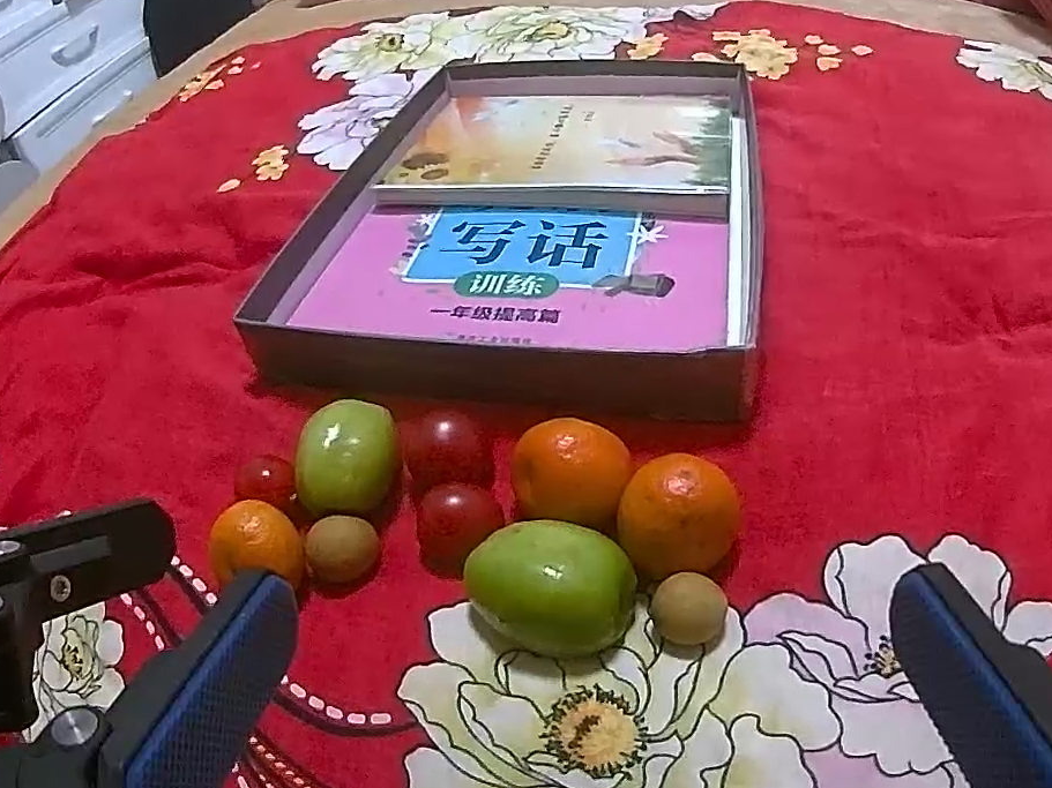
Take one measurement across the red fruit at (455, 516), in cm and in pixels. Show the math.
Actual size ≈ 3.3 cm
Edges: (421, 555), (482, 488)
Apparent size = √((482 − 421)² + (555 − 488)²) = 91 px
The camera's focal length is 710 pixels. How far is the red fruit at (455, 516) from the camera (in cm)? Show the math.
Distance = focal length × actual size ÷ apparent size = 710 × 3.3 ÷ 91 = 25.7 cm
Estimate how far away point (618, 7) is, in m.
0.62
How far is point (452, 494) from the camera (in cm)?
24.4
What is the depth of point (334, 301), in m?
0.34
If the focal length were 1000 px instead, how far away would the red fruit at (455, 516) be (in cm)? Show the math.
Distance = focal length × actual size ÷ apparent size = 1000 × 3.3 ÷ 91 = 36.3 cm
